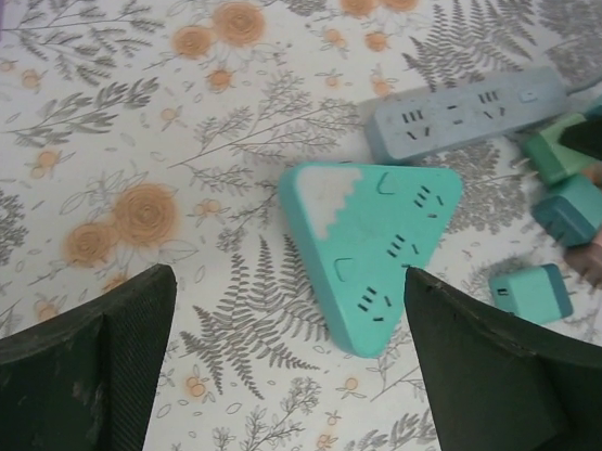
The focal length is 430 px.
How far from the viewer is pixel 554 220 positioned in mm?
346

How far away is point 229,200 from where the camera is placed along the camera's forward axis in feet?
1.017

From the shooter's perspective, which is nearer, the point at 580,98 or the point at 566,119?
the point at 566,119

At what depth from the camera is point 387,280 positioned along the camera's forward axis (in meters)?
0.289

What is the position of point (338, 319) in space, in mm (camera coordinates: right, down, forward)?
(25, 61, 278)

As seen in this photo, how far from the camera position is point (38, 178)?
0.933 feet

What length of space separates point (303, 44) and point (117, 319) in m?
0.305

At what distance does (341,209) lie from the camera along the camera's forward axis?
28.0cm

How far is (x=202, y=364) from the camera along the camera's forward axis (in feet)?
0.934

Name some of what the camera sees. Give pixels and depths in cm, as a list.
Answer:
- teal triangular socket [370,247]: 28.6 cm

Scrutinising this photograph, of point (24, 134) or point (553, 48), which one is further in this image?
point (553, 48)

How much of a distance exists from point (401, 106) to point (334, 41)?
8.6 centimetres

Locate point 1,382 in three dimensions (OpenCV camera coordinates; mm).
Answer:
(-44, 23, 60)

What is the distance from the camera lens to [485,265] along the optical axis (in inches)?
13.52

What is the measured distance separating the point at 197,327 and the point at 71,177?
0.138 m

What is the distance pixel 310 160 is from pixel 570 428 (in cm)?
28.0

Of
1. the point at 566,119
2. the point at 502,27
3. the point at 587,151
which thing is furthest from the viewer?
the point at 502,27

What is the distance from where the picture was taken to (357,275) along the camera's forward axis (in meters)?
0.281
